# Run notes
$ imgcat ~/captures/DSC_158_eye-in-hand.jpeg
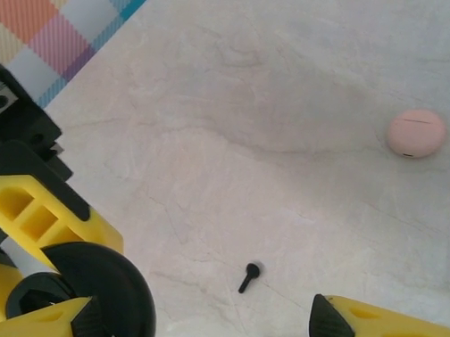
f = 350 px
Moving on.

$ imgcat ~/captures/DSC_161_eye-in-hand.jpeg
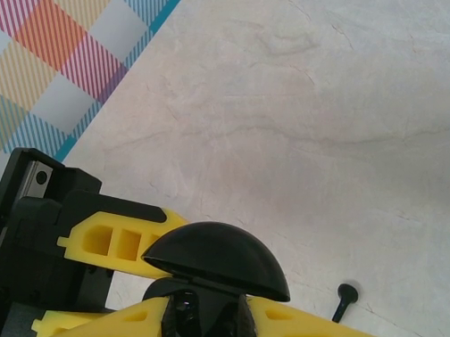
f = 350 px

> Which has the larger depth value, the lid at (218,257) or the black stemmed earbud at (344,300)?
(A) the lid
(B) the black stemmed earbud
B
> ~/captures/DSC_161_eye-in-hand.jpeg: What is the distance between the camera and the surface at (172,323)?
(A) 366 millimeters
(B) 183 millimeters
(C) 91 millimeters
C
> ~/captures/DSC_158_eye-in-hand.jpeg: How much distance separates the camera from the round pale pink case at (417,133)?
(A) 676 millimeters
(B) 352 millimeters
B
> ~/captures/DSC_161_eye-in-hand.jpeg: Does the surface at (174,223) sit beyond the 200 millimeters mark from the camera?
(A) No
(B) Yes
A
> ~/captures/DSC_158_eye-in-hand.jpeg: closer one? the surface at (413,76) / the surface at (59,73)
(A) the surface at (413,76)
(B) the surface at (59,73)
A
